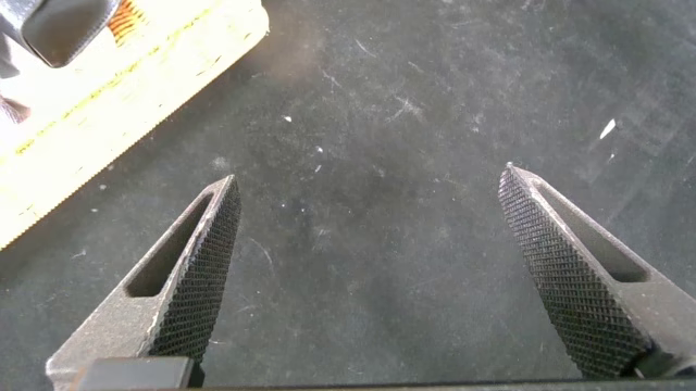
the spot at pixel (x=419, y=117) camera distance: 28.6 centimeters
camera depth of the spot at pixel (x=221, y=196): 10.9 centimeters
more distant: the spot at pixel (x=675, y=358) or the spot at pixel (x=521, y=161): the spot at pixel (x=521, y=161)
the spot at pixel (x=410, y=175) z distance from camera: 27.1 centimeters
